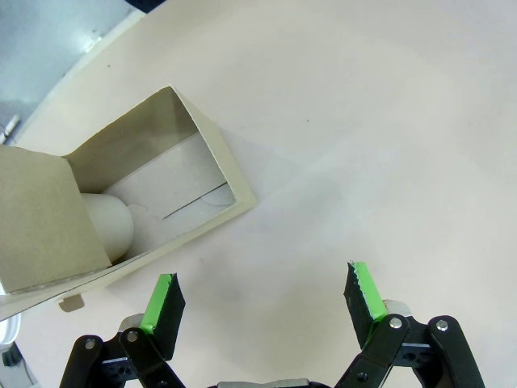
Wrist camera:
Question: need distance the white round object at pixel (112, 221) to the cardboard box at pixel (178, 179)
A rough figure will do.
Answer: 69 millimetres

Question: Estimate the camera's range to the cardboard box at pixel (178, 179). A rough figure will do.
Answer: Its depth is about 253 millimetres.

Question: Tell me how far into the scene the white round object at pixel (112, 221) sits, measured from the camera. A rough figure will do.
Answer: 220 millimetres, roughly.

